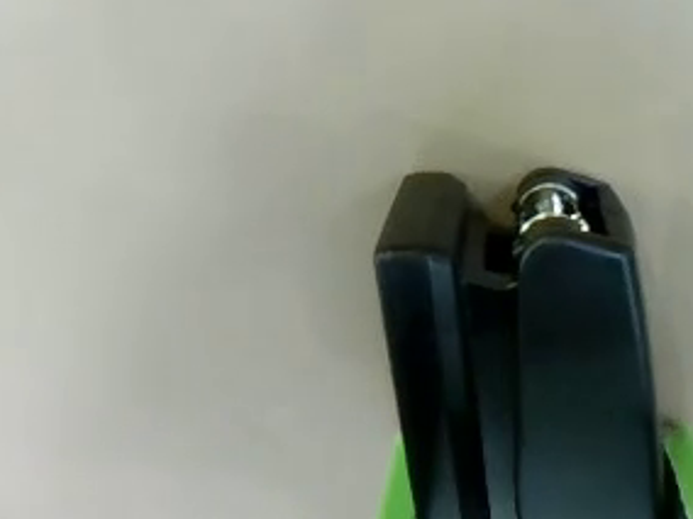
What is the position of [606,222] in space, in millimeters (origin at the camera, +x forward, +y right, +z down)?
(107, 32, -5)

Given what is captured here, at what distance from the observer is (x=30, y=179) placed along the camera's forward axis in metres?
0.151

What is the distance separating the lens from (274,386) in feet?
0.515

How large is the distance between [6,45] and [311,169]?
0.058 m

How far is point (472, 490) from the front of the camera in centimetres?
11.6

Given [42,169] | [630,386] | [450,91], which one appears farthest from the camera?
[42,169]

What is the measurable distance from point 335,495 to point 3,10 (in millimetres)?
106

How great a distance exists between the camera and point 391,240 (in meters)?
0.109

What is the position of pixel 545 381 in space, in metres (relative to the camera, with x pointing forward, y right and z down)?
(0.110, 0.025, 0.016)

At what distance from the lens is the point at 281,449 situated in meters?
0.162

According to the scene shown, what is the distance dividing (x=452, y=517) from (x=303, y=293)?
48mm

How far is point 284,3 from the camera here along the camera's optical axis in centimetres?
12.9

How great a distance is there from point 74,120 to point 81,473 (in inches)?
2.97

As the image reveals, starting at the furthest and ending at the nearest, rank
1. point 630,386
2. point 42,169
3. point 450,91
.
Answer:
1. point 42,169
2. point 450,91
3. point 630,386

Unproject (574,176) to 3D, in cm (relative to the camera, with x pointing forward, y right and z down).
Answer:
(11.8, 3.1, -1.1)

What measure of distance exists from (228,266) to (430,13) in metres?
0.054

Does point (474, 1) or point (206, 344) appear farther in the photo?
point (206, 344)

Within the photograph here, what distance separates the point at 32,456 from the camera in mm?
178

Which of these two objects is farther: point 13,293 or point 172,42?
point 13,293

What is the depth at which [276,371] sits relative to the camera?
0.155m

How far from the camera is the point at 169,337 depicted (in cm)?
15.7

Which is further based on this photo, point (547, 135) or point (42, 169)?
point (42, 169)
